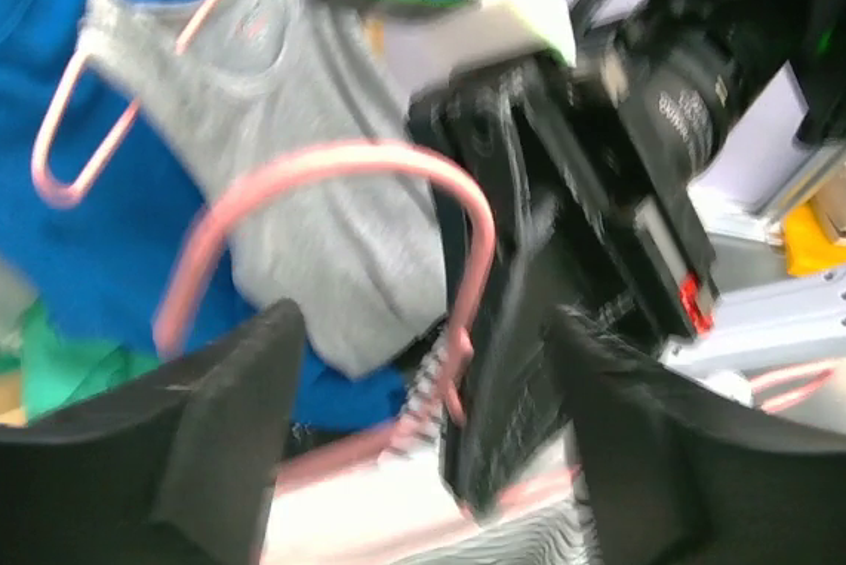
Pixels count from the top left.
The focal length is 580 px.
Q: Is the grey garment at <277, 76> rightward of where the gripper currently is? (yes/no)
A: No
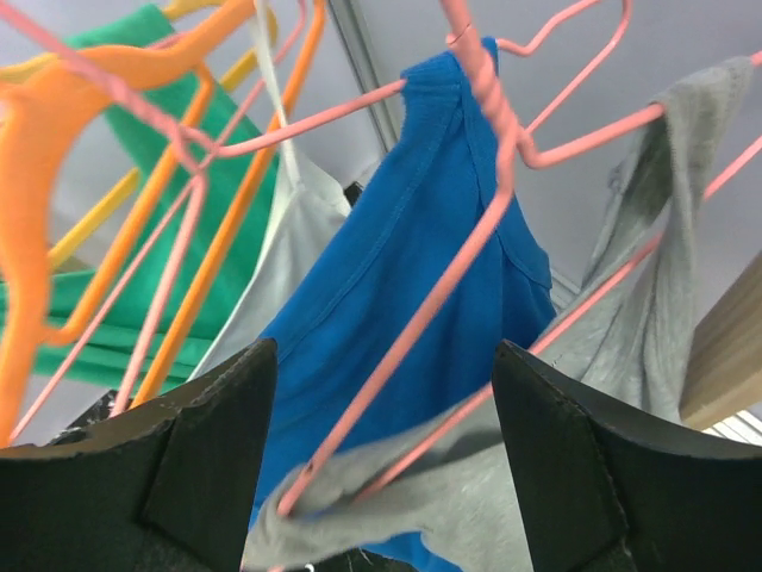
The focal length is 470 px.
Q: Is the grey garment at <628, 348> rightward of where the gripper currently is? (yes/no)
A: Yes
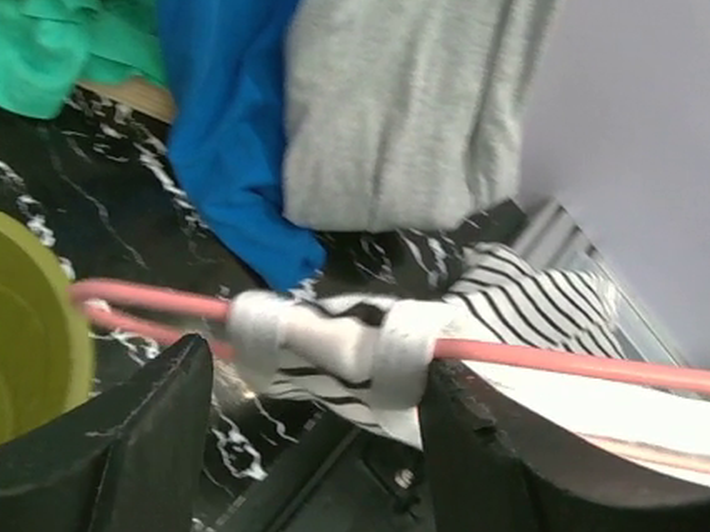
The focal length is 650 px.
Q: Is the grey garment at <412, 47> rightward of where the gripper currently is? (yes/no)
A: Yes
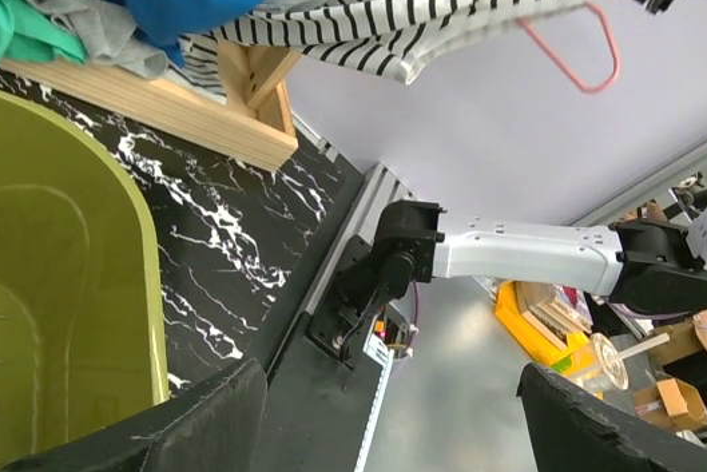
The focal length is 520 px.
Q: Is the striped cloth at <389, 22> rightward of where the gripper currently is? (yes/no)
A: No
